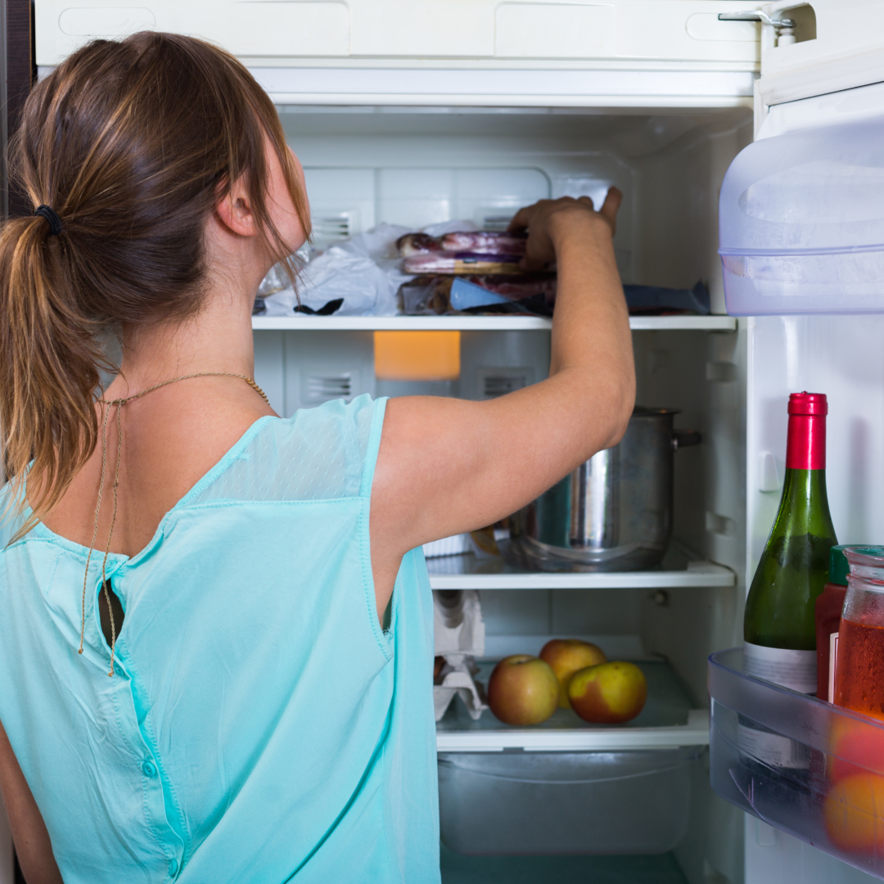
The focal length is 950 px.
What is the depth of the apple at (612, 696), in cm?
131.2
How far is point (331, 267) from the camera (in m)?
1.28
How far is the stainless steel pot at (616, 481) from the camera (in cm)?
129.6
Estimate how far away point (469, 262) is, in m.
1.30
